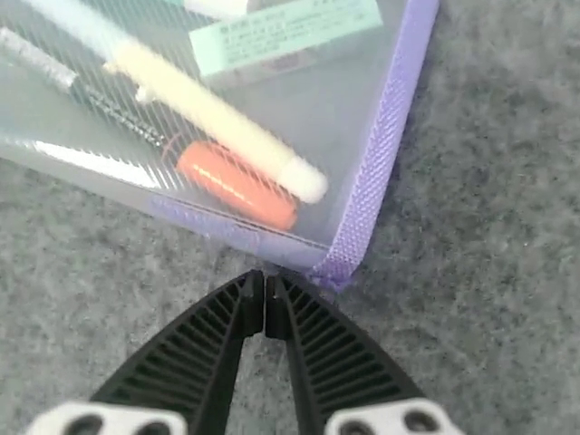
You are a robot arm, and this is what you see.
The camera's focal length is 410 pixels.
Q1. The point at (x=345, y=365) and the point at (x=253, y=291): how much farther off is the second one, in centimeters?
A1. Approx. 2.4 cm.

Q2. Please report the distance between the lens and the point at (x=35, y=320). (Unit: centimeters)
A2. Approx. 13.3 cm.

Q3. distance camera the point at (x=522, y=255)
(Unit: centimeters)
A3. Approx. 14.6 cm.

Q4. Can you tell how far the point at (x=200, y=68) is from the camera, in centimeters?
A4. Approx. 14.5 cm.

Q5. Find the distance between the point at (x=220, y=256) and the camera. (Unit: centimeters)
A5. Approx. 13.9 cm.

